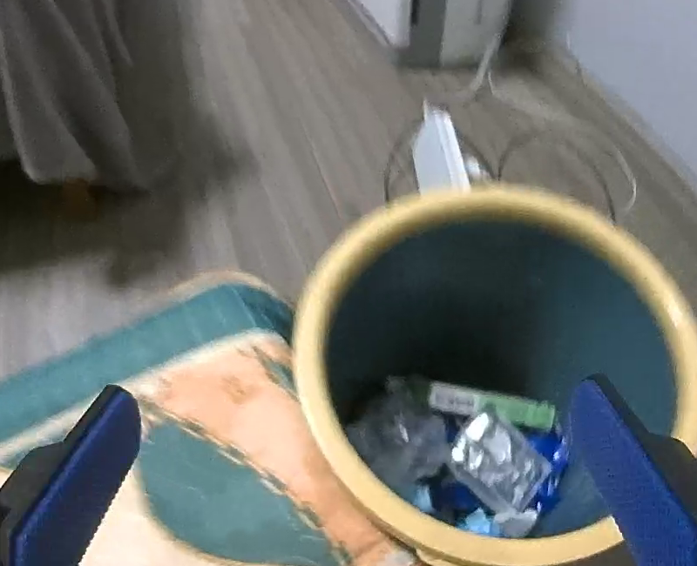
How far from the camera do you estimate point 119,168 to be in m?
0.70

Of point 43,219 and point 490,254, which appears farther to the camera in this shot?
point 43,219

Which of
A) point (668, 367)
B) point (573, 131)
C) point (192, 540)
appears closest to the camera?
point (192, 540)

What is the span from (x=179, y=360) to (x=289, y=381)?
0.233 feet

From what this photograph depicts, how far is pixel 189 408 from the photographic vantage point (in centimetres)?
30.7

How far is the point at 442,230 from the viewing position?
38.2 cm

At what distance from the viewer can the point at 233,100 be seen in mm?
905

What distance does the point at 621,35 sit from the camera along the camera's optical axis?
0.73 m

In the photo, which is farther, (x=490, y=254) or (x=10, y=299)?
(x=10, y=299)

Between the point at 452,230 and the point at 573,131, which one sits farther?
the point at 573,131

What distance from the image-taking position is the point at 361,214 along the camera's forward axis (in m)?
0.74

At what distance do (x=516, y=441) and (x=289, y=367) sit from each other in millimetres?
223

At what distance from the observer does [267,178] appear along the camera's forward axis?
0.78 m

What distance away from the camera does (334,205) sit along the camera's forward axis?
0.75 m

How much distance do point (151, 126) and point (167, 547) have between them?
30.22 inches

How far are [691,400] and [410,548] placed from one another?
7.57 inches

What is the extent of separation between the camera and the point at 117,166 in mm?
693

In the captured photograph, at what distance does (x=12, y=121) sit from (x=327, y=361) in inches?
18.48

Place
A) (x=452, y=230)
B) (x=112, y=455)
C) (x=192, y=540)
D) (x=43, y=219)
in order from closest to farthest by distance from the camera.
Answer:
(x=112, y=455)
(x=192, y=540)
(x=452, y=230)
(x=43, y=219)

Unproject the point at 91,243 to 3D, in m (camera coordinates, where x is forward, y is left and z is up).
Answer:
(0.703, 0.367, 0.051)

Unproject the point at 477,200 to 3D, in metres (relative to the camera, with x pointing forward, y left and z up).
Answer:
(0.378, -0.094, 0.059)

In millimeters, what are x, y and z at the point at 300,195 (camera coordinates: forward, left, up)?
(761, 69, 125)

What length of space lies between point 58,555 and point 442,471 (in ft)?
1.27
